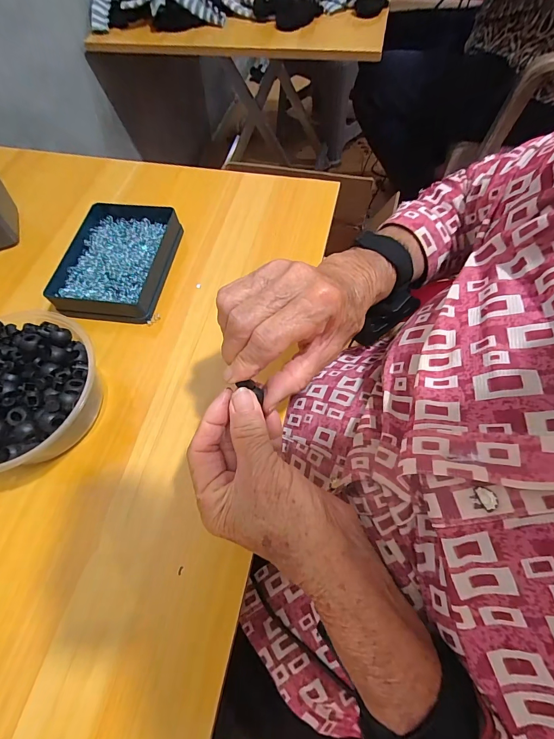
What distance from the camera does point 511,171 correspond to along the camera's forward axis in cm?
26.8

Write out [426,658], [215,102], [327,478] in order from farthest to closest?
[215,102], [327,478], [426,658]

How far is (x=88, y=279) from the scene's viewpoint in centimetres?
38.3

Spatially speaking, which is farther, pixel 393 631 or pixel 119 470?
pixel 119 470

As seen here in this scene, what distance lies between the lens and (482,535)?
16.8 centimetres

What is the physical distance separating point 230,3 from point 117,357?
804mm

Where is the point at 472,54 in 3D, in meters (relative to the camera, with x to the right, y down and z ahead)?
(0.413, -0.664, 0.714)

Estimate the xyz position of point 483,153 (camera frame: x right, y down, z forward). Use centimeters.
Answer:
(45.4, -47.5, 74.4)

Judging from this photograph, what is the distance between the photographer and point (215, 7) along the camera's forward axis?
2.196ft

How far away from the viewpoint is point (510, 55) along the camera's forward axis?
0.657 meters

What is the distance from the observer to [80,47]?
696mm

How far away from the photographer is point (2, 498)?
29.5 cm

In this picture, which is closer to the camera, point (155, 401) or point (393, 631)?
point (393, 631)

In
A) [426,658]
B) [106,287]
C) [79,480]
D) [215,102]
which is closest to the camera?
[426,658]

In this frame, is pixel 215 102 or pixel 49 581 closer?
pixel 49 581

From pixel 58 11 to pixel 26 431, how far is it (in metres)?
0.837

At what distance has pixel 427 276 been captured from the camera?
12.98 inches

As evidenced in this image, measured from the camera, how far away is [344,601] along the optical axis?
6.79 inches

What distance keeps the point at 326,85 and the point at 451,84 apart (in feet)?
2.363

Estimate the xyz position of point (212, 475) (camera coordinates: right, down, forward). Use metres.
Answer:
(-0.041, 0.068, 0.216)

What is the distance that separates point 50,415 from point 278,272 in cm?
20.6

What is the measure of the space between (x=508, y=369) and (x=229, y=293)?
0.168 metres

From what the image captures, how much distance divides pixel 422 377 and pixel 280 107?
134.1 centimetres
